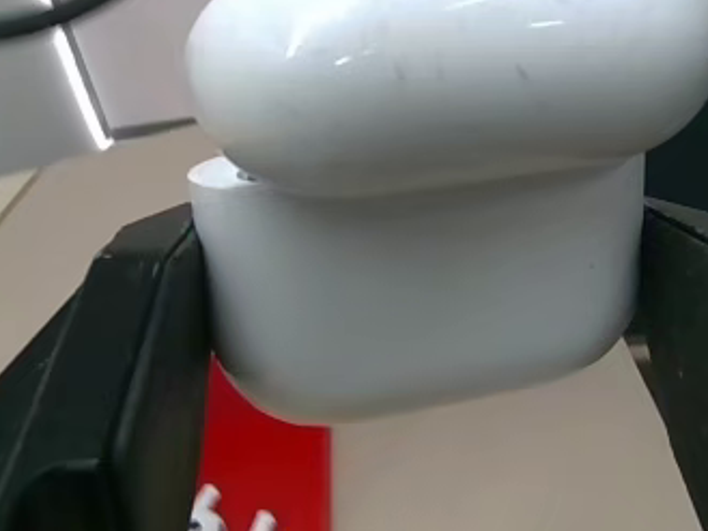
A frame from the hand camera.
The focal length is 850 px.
Which has more distance from the camera: the surface at (457,383) or the surface at (444,65)? Reply in plain English.

The surface at (457,383) lies farther out.

Which has more distance from the camera: the surface at (369,364) or the surface at (405,20)? Reply in plain English.

The surface at (369,364) lies farther out.

Find the distance between the surface at (349,218) and the camera. [cm] Reply in plain English.

8.2 cm, roughly.

Does the surface at (397,127) fall at a range of less than 5 cm from the camera? (Y/N)

N

Roughly how far is the surface at (369,364) from the surface at (457,383) in the actual scene (cm)? Reply in plain English.

approx 1.0 cm

Where along the depth axis is the surface at (541,160), counting from the camera (cm)? Reply in plain English.

Its depth is about 7.9 cm.

Tell me the distance between the surface at (349,218) and the surface at (444,65). [cm] Reply in plain English.

1.9 cm or so.

